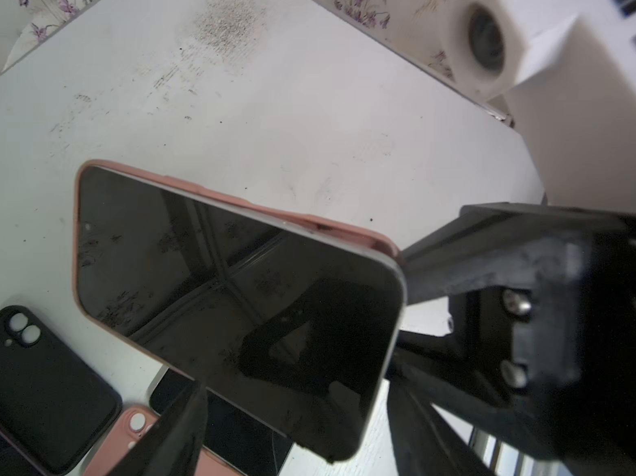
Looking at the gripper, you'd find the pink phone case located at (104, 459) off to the left in this shot.
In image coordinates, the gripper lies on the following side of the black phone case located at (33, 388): right.
